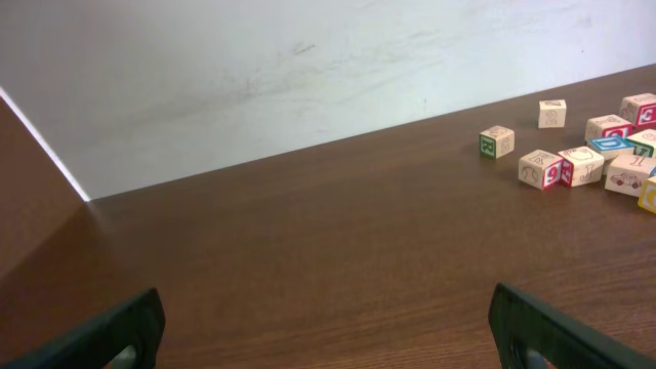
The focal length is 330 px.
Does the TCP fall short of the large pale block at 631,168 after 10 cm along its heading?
Yes

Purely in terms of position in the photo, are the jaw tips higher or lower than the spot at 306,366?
In the photo, the jaw tips appear higher than the spot at 306,366.

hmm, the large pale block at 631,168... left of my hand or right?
Right, as far as I can tell.

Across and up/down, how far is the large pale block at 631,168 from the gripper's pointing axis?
The gripper should go 28.5 cm right and 5.0 cm down.

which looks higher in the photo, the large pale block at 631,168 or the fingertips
The large pale block at 631,168 is higher in the photo.

